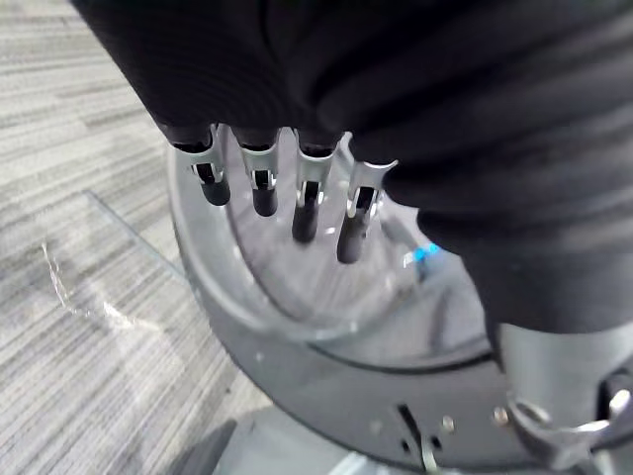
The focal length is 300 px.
Question: which of the spot at <476, 283> and the spot at <422, 434> does the camera see from farther away
Options: the spot at <422, 434> | the spot at <476, 283>
Answer: the spot at <422, 434>

Question: Using depth, how far is the spot at <382, 374> from the spot at <443, 193>?
Options: 16.0 centimeters | 24.9 centimeters
Answer: 16.0 centimeters

Question: does the spot at <439, 369> sit closer to the lens than the spot at <264, 36> does
Options: Yes | No
Answer: No

Question: Work out how far the spot at <382, 325> is from the camera's viewpoint.
Options: 20.4 centimeters | 9.8 centimeters | 14.1 centimeters | 29.5 centimeters
Answer: 20.4 centimeters

Question: Quick one: how much further out is the spot at <382, 374> than the spot at <443, 193>?
Options: 29.6 centimeters | 12.8 centimeters | 19.4 centimeters
Answer: 12.8 centimeters

Question: In the actual world, the spot at <476, 283> is how far from the spot at <264, 36>?
Options: 8.5 centimeters | 4.2 centimeters | 6.0 centimeters
Answer: 8.5 centimeters

Question: how far away is the spot at <382, 325> from the spot at <422, 434>
Options: 2.2 centimeters | 4.5 centimeters | 3.1 centimeters | 6.5 centimeters
Answer: 6.5 centimeters

